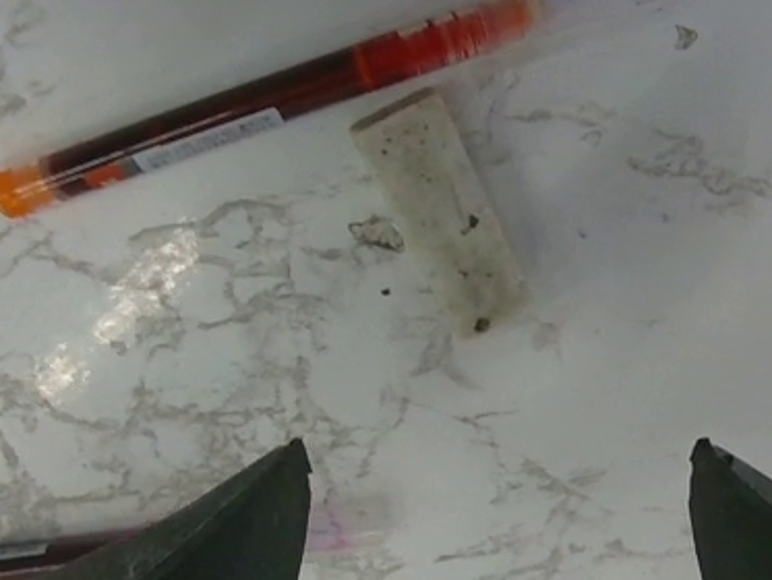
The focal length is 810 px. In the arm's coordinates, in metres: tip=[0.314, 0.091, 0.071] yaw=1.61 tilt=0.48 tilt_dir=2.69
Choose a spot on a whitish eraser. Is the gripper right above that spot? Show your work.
Whitish eraser: pixel (410, 143)
Spot straight below the gripper: (443, 340)
Offset right in the image ≈ -0.007 m
Offset up in the image ≈ 0.050 m
Image right, in the arm's axes = (cos(yaw), sin(yaw)) = (cos(1.61), sin(1.61)) = (-0.039, 0.999)
Image up, in the arm's axes = (-sin(yaw), cos(yaw)) = (-0.999, -0.039)
Move = offset right × image right + offset up × image up = -0.007 × (-0.039, 0.999) + 0.050 × (-0.999, -0.039) = (-0.050, -0.009) m
Target = tip + move = (0.314, 0.091) + (-0.050, -0.009) = (0.264, 0.082) m
Length of the move = √((-0.050)² + (-0.009)²) = 0.051 m
Lined up (within 0.02 m)? 0.051 ≥ 0.02, so no
